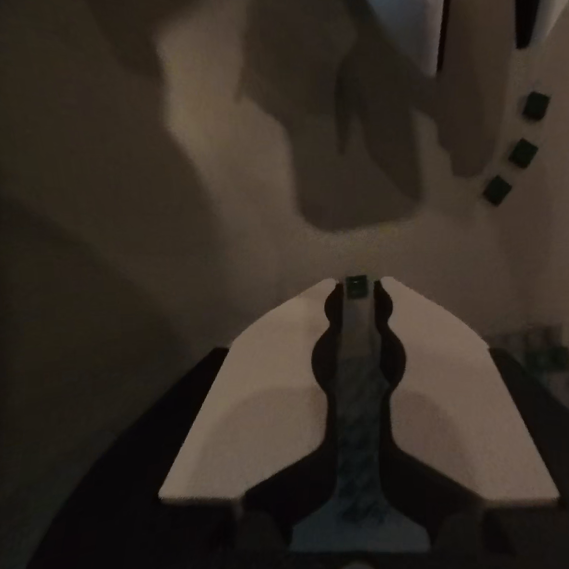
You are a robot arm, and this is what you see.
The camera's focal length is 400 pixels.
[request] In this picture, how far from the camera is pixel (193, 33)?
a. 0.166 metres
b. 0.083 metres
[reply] a
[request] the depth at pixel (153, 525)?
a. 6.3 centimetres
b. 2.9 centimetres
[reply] a
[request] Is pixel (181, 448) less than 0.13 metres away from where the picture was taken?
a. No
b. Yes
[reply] b
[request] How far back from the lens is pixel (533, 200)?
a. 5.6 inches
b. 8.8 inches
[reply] a
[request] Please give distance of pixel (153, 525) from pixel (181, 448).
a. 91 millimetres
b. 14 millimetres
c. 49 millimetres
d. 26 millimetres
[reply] b
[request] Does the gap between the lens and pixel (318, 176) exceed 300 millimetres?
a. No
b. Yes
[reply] a
